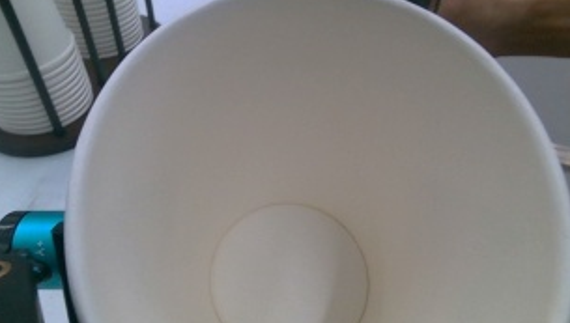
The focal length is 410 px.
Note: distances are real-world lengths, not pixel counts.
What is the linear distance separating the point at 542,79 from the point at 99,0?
1.624 meters

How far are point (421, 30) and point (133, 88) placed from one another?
0.062 meters

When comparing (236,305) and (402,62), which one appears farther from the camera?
(236,305)

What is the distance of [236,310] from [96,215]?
75 mm

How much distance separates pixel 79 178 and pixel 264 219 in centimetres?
9.5

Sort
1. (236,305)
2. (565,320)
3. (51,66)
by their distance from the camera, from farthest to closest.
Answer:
(51,66) → (236,305) → (565,320)

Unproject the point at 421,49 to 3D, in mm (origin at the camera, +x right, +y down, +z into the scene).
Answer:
(29, -24, 92)

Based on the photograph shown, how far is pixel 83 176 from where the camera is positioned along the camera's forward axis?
2.73 inches

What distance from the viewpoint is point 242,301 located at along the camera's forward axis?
13.5cm

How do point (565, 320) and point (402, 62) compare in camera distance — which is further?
point (402, 62)

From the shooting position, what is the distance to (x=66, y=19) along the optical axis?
32.3 cm

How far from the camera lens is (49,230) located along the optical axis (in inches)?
3.09

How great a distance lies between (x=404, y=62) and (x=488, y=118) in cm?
2.2

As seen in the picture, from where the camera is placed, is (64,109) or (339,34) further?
(64,109)

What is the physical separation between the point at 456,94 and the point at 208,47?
0.055m

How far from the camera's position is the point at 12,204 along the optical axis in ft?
0.824

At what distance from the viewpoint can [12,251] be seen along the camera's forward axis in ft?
0.245

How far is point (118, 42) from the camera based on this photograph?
1.129 feet

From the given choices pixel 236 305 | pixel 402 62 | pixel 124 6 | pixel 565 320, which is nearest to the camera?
pixel 565 320

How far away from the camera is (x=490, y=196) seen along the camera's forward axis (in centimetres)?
8.7

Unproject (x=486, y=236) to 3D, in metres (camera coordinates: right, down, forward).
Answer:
(0.041, 0.015, 0.086)

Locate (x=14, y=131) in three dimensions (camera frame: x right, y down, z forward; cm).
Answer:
(-19.7, -2.2, 27.9)

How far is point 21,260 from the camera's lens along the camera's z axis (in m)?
0.067
